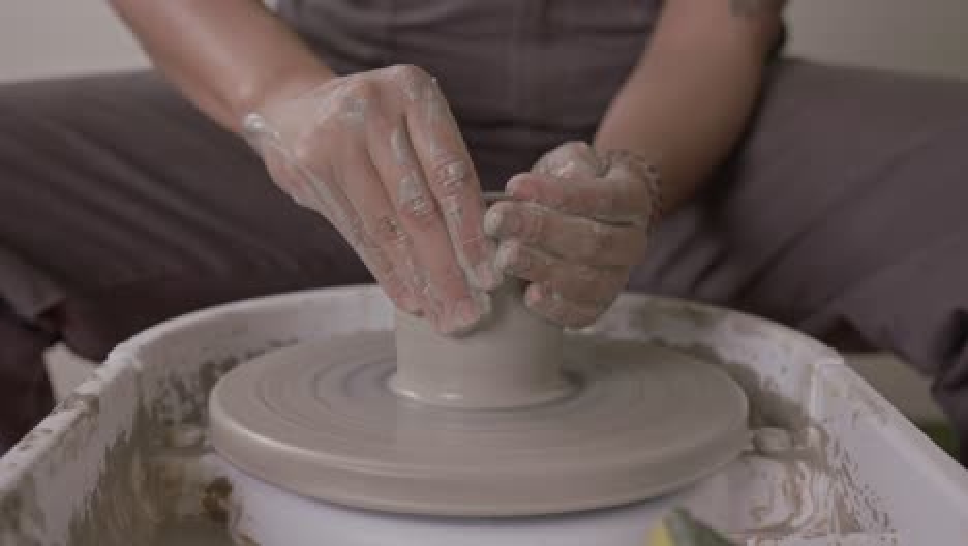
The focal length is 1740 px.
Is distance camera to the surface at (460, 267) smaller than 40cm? no
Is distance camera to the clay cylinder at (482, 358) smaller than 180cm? yes
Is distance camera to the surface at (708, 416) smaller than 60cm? no
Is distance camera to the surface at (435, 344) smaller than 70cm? no
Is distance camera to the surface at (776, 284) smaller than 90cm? no
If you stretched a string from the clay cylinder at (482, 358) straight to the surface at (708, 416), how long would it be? about 13.1cm
